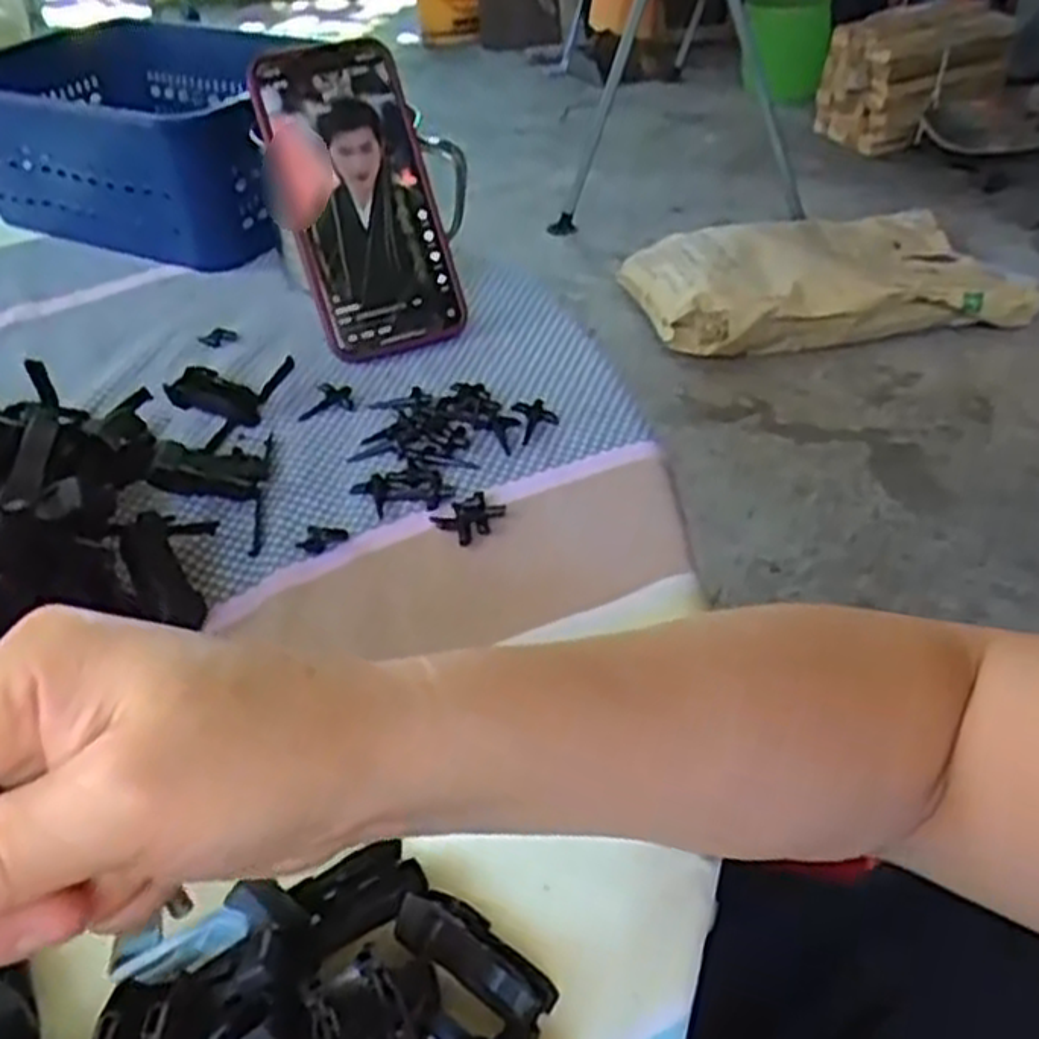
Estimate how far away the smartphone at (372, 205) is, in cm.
53.6
